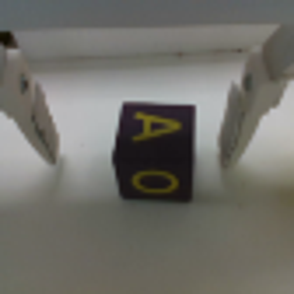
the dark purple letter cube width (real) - 0.036 metres.
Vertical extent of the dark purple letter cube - 0.036 metres.
